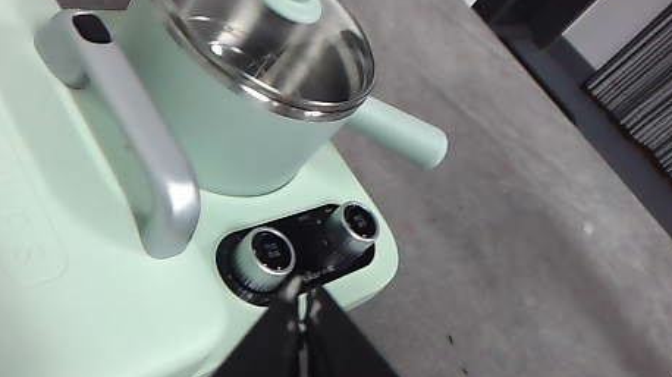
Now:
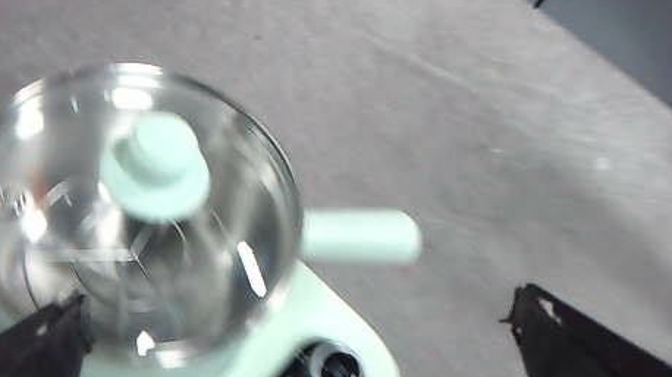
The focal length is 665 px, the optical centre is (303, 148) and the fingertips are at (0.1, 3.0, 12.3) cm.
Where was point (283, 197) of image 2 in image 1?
[357, 67]
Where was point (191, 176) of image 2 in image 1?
[311, 2]
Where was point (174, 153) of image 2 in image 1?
out of view
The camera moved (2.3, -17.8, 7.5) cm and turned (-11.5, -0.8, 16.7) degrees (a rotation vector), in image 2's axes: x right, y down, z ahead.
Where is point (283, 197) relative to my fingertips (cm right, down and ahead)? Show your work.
Same point in image 1: (357, 67)
Lens distortion: small
With the camera's turn undone = (357, 67) rotated by (11.5, 0.8, -16.7) degrees = (322, -86)
Disparity in y = -86 - 197 = -283 px
Pixels from centre = -86 - 148 = -234 px
Depth = (focal length × move down - pixels from centre × move ahead) / disparity = (665 × (-17.8) - (-234) × 7.5) / (-283) = (-11837 - (-1755)) / (-283) = -10082 / (-283) = 35.6 cm
Right of the camera = (x - centre x) × depth / focal length = (283 - 303) × 35.6 / 665 = -1.1 cm
Down from the camera = (y - centre y) × depth / focal length = (197 - 148) × 35.6 / 665 = 2.6 cm
From the fingertips = (right, down, depth) - fingertips = (-1.1, 2.6, 35.6) - (0.1, 3.0, 12.3) = (-1.2, -0.4, 23.3) cm
Between the fingers? no
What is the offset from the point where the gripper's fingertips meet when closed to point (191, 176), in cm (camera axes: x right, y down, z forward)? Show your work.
Same point in image 1: (311, 2)
Lens distortion: small
With the camera's turn undone = (311, 2) rotated by (11.5, 0.8, -16.7) degrees = (256, -142)
Disparity in y = -142 - 176 = -318 px
Pixels from centre = -142 - 148 = -290 px
Depth = (focal length × move down - pixels from centre × move ahead) / disparity = (665 × (-17.8) - (-290) × 7.5) / (-318) = (-11837 - (-2175)) / (-318) = -9662 / (-318) = 30.4 cm
Right of the camera = (x - centre x) × depth / focal length = (191 - 303) × 30.4 / 665 = -5.1 cm
Down from the camera = (y - centre y) × depth / focal length = (176 - 148) × 30.4 / 665 = 1.3 cm
From the fingertips = (right, down, depth) - fingertips = (-5.1, 1.3, 30.4) - (0.1, 3.0, 12.3) = (-5.2, -1.7, 18.1) cm
Between the fingers? no
